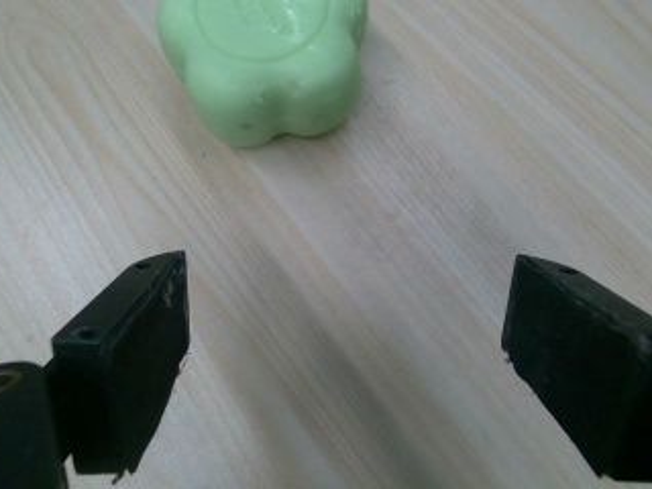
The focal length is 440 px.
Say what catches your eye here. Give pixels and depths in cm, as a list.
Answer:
- soap (265, 62): 12.0 cm

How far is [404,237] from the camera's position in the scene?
0.485 ft

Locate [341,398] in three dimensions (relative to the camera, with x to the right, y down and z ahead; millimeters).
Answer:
(5, 47, 136)

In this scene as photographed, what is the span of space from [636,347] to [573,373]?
0.048 feet

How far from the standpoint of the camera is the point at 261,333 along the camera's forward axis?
13.9cm

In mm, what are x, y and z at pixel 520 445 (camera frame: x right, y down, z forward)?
(59, 61, 136)

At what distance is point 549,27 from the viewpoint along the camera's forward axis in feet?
0.55

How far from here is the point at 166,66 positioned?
0.16m

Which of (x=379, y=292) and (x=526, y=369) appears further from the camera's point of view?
(x=379, y=292)

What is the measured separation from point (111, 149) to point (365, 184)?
8.9cm

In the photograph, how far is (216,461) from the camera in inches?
5.14

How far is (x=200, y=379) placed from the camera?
13.5cm

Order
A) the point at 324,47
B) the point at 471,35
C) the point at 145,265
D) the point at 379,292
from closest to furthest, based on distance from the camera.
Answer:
the point at 145,265 < the point at 324,47 < the point at 379,292 < the point at 471,35

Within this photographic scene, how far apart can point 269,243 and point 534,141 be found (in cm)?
9.8

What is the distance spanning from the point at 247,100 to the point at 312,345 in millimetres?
76

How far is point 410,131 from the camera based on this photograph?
156 millimetres

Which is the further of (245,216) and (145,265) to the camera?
(245,216)

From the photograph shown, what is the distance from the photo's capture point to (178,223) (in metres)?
0.14
